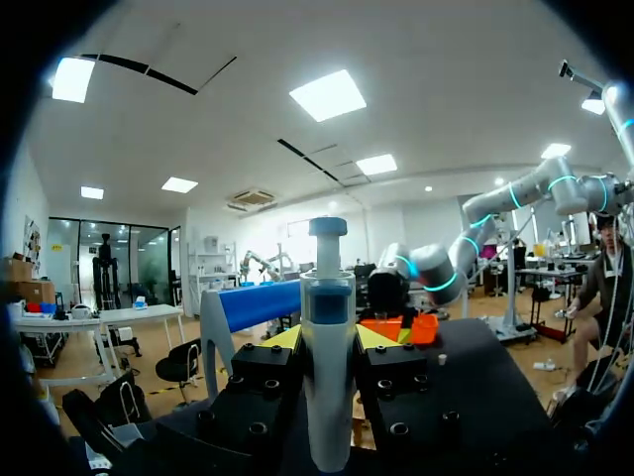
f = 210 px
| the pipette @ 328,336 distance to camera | 0.09 meters |
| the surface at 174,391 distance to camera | 1.16 meters |
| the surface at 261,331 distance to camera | 3.15 meters |
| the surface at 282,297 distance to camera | 0.43 meters |
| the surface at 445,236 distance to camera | 4.82 meters |
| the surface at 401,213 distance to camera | 5.25 meters |
